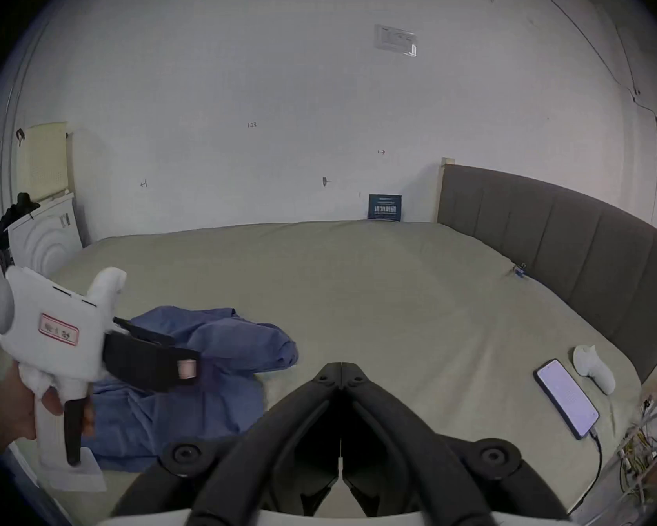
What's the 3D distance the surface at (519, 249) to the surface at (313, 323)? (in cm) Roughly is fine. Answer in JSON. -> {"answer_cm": 64}
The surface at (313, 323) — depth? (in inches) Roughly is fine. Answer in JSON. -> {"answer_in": 15}
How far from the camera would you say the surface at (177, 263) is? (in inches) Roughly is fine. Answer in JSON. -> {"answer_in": 24}
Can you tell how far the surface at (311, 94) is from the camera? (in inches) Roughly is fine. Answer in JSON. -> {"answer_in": 32}
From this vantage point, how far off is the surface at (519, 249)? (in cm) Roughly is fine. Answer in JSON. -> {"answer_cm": 52}
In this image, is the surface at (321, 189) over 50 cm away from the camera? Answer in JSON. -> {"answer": true}
